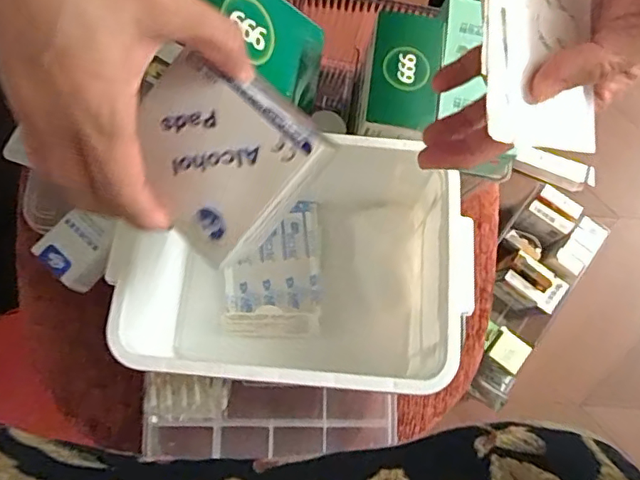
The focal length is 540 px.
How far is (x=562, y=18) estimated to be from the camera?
9.42 inches

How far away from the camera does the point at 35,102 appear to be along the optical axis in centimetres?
21.4

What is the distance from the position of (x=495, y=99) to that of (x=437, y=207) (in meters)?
0.16

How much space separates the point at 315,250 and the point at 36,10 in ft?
0.99

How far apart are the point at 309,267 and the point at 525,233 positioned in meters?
0.58

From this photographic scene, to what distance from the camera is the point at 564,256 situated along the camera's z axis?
891 mm

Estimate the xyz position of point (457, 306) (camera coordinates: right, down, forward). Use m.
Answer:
(0.084, 0.040, 0.335)

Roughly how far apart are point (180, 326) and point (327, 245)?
5.50 inches

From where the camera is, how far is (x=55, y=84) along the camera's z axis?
0.667 feet

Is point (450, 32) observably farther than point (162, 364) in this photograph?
Yes

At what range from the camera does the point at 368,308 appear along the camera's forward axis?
0.46 meters

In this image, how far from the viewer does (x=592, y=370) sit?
0.96 meters

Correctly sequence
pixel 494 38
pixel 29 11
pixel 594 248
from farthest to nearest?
1. pixel 594 248
2. pixel 494 38
3. pixel 29 11

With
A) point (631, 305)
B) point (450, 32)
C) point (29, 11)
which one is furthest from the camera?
point (631, 305)

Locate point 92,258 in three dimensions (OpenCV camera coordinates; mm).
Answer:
(-184, 14, 440)

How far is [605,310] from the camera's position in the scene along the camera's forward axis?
101.8cm

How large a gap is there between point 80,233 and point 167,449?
19.8 centimetres

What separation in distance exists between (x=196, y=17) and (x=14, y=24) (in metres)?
0.07

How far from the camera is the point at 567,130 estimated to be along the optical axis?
242 mm

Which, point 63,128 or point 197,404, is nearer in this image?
point 63,128

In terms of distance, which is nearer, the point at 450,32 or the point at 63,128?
the point at 63,128

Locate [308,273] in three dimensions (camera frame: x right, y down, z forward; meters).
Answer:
(-0.010, 0.027, 0.458)

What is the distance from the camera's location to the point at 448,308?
337mm
